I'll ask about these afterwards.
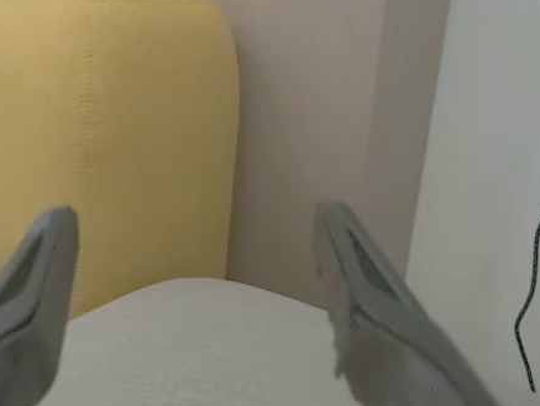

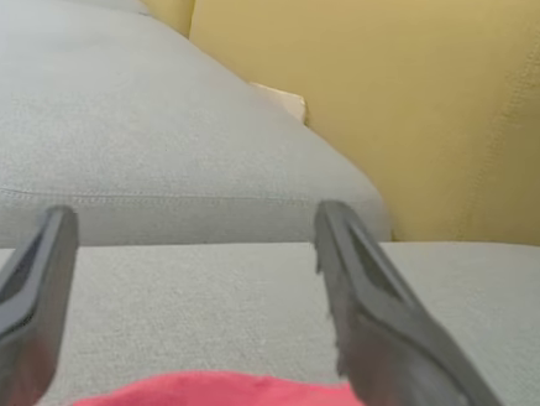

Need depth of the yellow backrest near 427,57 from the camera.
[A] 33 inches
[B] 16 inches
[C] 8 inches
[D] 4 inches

A

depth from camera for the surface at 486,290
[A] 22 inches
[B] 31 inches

A

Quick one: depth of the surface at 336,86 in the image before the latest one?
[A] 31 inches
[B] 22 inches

A

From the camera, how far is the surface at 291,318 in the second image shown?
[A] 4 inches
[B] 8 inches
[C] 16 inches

C

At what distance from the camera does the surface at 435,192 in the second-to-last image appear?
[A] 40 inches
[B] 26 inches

A

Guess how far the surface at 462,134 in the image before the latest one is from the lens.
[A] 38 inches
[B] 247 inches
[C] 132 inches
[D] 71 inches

A

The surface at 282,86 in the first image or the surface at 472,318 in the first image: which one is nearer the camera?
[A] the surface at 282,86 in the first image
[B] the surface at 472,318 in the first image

A

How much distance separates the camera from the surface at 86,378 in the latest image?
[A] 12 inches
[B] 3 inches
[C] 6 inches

A

